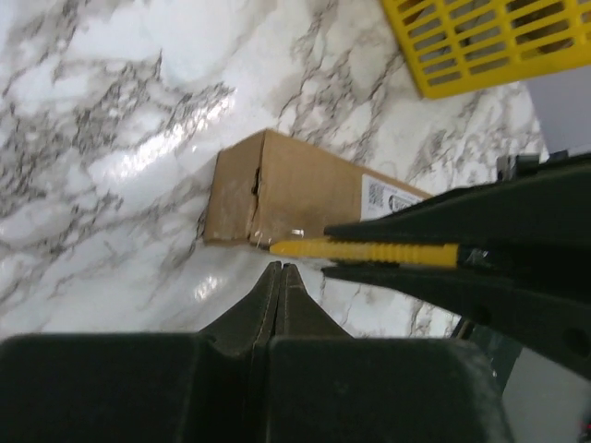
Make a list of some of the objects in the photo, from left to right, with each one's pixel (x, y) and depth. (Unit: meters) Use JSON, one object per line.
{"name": "brown cardboard box", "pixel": [269, 187], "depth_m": 0.214}
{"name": "yellow plastic basket", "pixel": [450, 47], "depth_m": 0.376}

